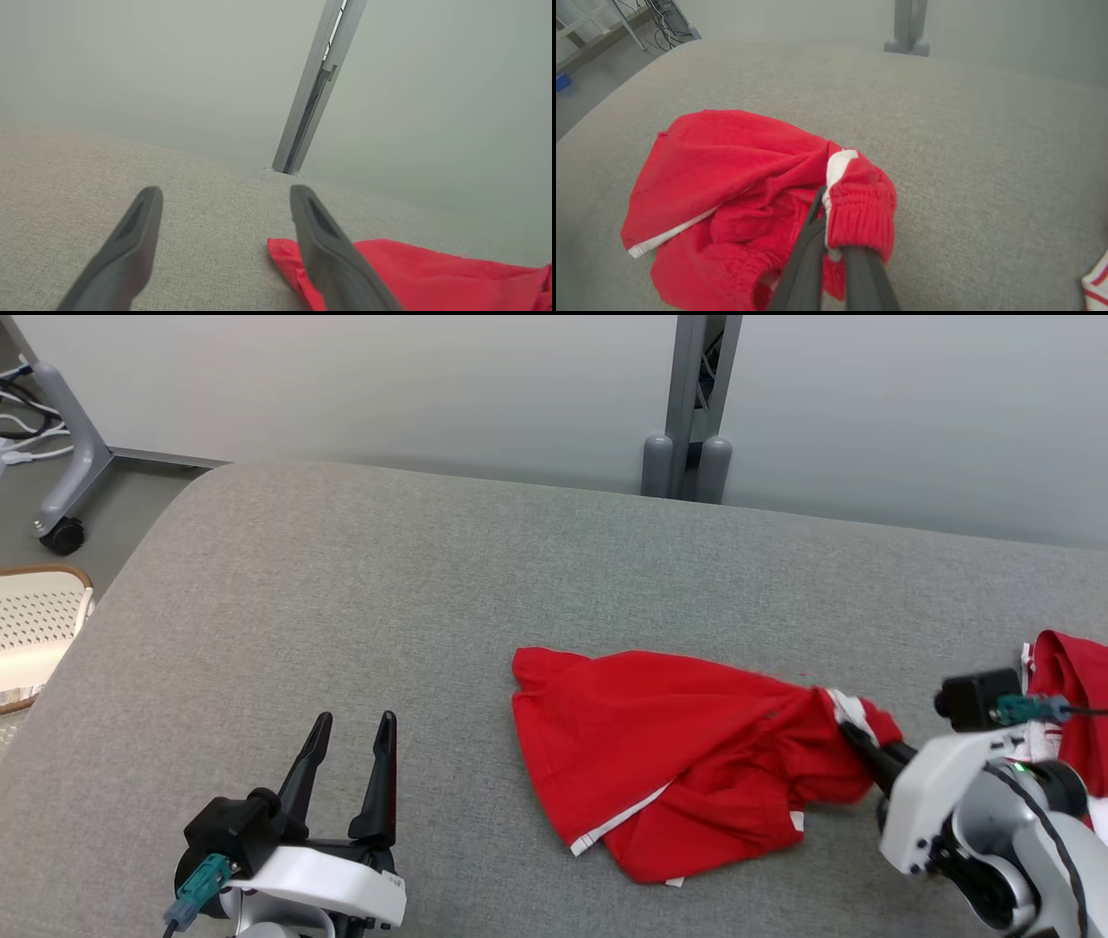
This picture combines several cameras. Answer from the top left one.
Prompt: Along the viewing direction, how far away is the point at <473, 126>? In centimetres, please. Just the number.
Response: 78.2

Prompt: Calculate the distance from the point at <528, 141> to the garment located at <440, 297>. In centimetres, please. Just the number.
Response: 72.4

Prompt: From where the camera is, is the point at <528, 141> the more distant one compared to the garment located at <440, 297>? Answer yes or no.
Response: Yes.

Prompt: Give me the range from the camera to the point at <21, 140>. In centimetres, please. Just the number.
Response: 34.8

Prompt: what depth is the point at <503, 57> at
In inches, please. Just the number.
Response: 28.6

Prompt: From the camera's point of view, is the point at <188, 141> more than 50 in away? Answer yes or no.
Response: No.

